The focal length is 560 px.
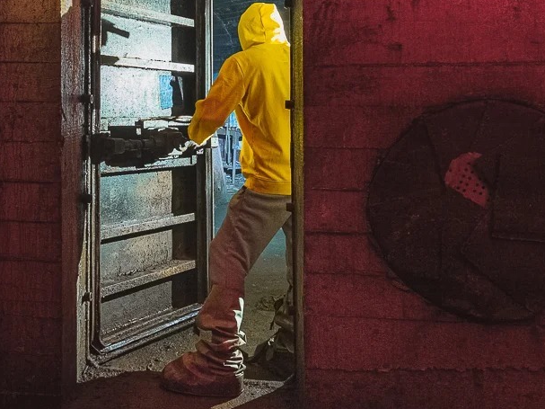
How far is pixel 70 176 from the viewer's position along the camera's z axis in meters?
2.85

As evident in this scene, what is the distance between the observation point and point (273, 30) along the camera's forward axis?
345 cm

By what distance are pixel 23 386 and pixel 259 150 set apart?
72.9 inches

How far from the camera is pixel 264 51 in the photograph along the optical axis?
3.36m

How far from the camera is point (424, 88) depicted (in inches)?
108

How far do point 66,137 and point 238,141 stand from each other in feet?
37.2

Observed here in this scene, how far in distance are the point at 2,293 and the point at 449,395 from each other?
225cm

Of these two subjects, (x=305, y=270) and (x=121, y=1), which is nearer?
(x=305, y=270)

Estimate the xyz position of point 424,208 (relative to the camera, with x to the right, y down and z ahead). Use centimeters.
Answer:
(66, 1, 276)

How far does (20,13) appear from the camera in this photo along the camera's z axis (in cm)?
263

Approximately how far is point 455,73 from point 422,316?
3.71 ft

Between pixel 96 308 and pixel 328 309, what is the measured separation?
4.61 ft

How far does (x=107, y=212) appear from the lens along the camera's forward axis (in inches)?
139

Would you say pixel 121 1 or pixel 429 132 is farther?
pixel 121 1

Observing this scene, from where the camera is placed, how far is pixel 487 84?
276cm

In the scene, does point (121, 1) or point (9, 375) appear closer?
point (9, 375)

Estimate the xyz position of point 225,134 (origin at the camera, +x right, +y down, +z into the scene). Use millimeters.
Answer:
(-1203, -1736, 13771)

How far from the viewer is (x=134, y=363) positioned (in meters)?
3.55

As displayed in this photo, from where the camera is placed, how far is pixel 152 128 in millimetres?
3734

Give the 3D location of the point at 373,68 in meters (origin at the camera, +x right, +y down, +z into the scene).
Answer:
(0.44, -0.63, 2.71)

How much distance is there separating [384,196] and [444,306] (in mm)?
568
